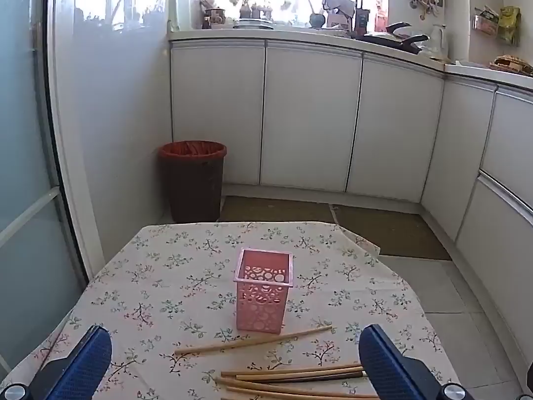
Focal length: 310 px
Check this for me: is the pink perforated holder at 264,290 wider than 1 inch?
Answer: Yes.
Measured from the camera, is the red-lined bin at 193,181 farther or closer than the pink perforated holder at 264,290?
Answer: Farther.
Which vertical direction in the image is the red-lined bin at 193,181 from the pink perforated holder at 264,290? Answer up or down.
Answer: Up.
